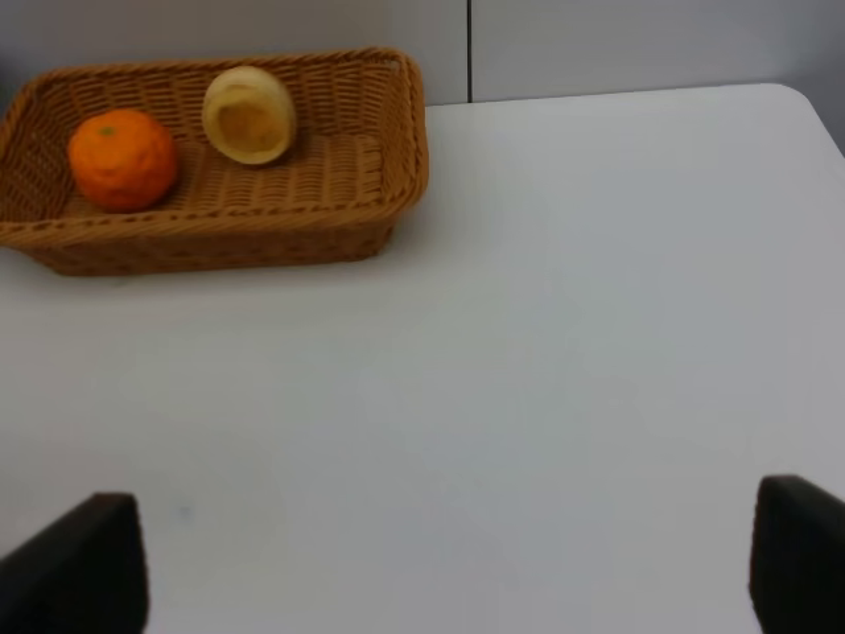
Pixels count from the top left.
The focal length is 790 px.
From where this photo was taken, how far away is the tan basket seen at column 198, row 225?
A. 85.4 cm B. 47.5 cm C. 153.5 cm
B
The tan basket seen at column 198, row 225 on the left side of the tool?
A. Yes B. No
A
